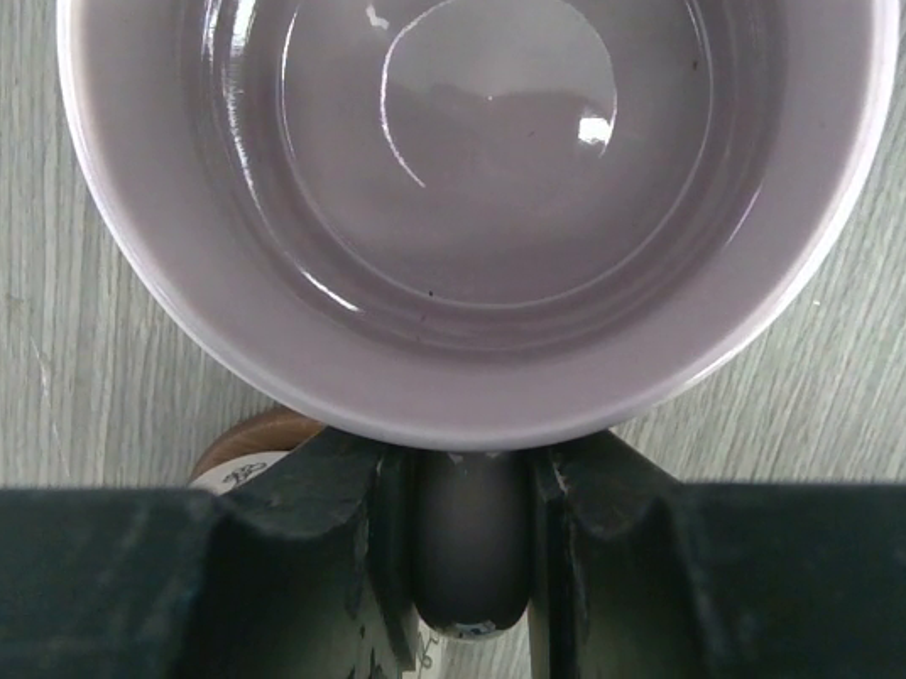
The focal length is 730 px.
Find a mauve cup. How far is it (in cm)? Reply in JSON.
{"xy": [479, 100], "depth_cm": 15.0}
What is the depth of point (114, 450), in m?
0.222
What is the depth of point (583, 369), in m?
0.098
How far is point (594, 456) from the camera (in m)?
0.091
